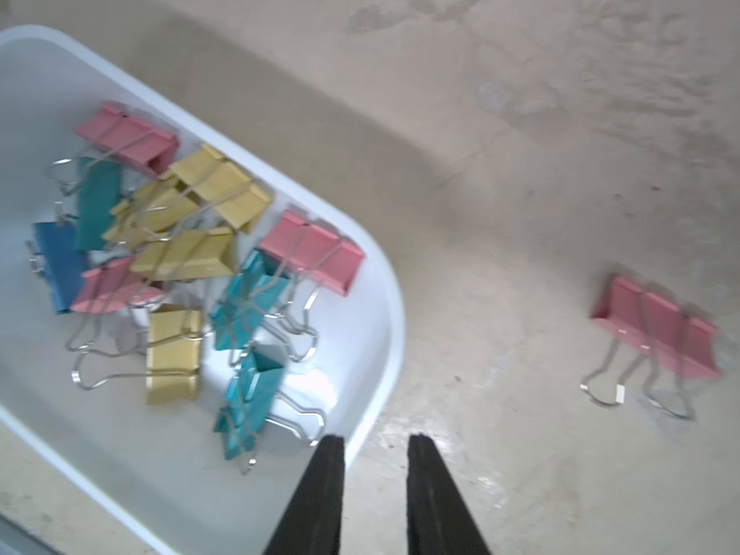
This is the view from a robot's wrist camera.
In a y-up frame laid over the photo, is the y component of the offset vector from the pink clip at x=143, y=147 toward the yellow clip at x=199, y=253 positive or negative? Negative
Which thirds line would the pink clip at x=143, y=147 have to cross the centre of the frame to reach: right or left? Right
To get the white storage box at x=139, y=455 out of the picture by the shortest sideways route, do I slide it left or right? Left
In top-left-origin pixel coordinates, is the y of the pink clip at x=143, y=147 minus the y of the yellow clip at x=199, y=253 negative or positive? Negative
